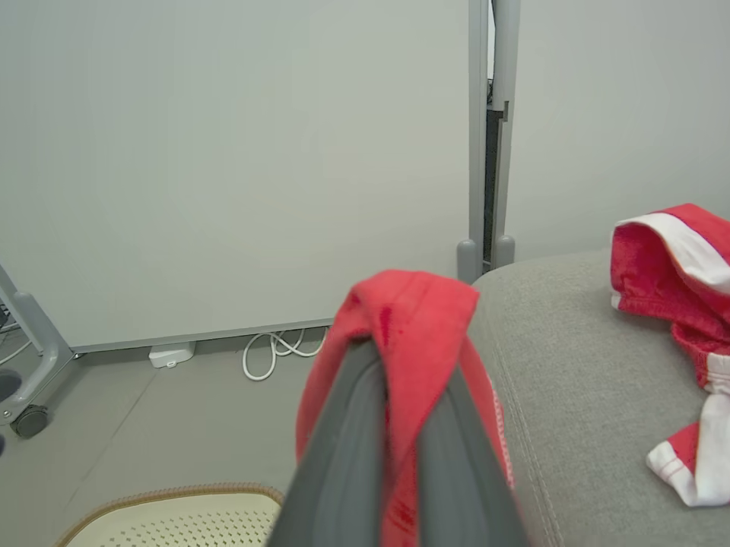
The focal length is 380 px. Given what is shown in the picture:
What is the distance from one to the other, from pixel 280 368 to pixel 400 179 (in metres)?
0.493

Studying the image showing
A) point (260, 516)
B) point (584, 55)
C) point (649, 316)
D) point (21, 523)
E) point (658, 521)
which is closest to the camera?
point (658, 521)

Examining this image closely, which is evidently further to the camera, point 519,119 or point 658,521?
point 519,119

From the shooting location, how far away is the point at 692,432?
8.45 inches

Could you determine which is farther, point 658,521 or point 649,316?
point 649,316

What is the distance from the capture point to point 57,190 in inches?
27.66

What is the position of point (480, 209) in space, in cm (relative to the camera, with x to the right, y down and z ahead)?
(22.6, -12.6, 70.6)

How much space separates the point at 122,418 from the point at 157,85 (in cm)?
64.9

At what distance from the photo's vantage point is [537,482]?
243mm

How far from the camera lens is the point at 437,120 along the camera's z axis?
0.618 meters

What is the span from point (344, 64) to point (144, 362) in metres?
0.820

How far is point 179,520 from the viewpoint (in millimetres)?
491

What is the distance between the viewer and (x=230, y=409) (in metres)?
0.773

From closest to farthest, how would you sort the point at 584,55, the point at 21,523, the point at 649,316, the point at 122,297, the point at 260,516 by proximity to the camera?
1. the point at 649,316
2. the point at 260,516
3. the point at 584,55
4. the point at 21,523
5. the point at 122,297

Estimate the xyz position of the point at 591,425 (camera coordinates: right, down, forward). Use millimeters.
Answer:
(163, 110, 250)

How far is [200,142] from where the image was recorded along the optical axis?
650 millimetres

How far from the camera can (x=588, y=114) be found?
59.7 centimetres

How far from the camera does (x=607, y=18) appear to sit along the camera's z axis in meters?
0.518

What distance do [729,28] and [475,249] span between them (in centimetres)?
55.6

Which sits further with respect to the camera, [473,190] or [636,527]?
[473,190]

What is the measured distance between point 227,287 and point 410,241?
0.395m

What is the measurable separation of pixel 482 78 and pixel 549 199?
0.264m

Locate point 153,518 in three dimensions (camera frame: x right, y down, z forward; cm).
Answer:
(-26.8, 31.2, 48.6)
